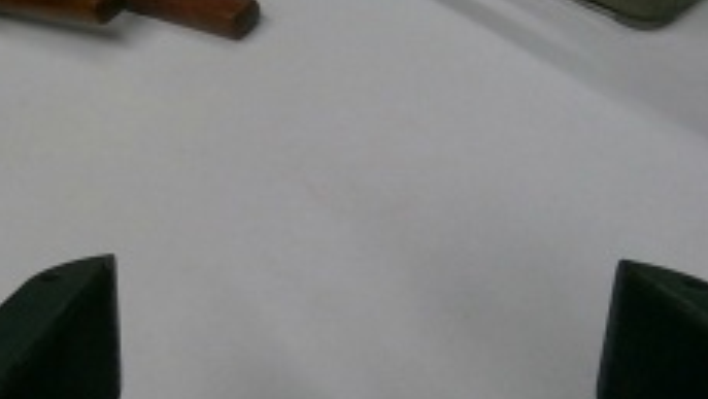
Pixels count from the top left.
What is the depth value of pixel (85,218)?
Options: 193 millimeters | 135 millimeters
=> 193 millimeters
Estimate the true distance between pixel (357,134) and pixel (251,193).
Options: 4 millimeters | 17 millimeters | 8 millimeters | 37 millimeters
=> 37 millimeters
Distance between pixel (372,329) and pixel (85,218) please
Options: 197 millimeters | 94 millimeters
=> 94 millimeters
